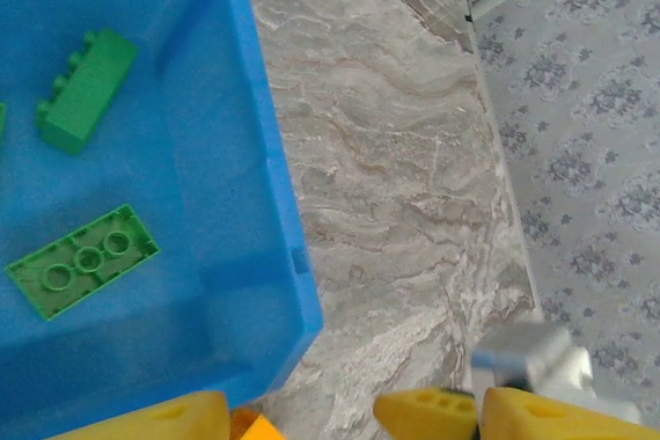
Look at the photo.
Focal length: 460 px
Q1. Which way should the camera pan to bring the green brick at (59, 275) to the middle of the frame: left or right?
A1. left

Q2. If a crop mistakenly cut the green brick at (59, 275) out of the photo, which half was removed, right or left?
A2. left

